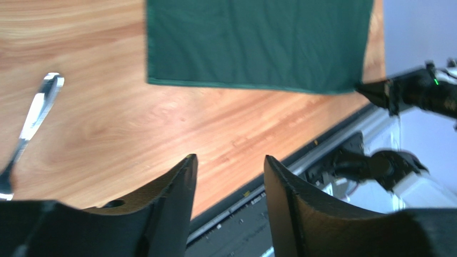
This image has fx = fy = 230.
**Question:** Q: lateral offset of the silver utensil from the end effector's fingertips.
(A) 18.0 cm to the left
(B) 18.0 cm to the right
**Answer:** A

